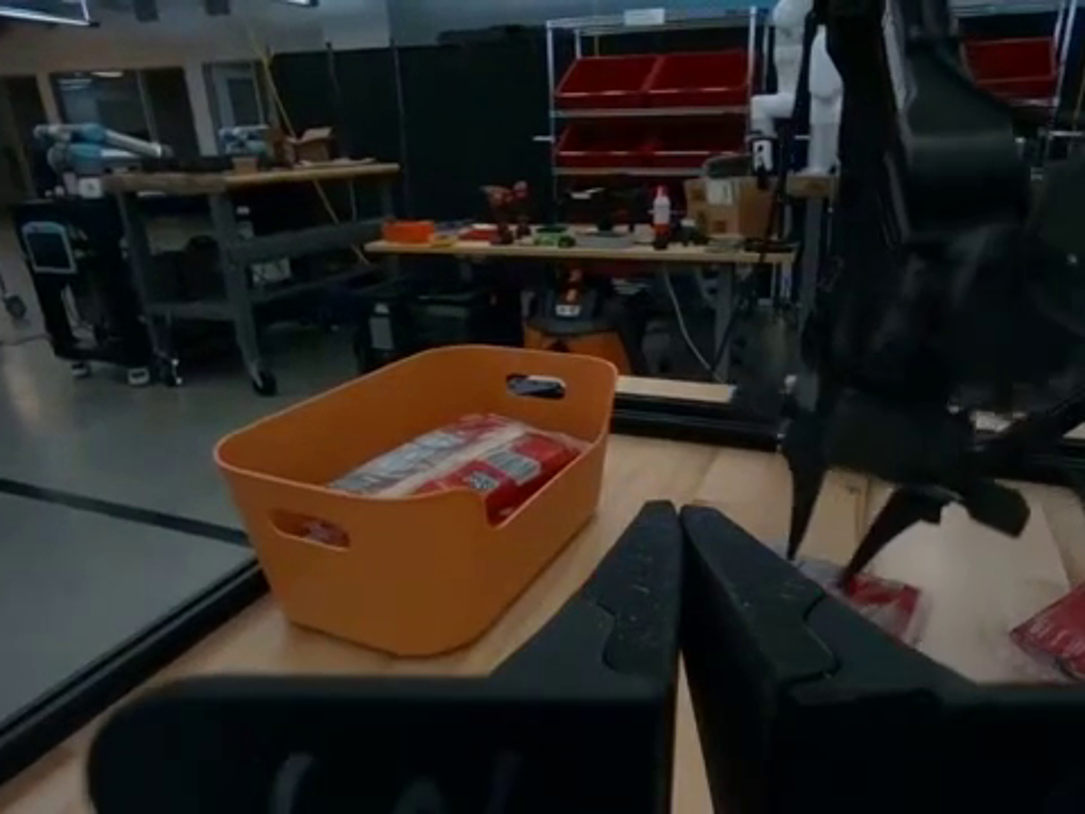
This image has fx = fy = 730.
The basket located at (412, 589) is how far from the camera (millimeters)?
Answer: 425
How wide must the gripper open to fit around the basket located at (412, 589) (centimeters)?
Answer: 27.9
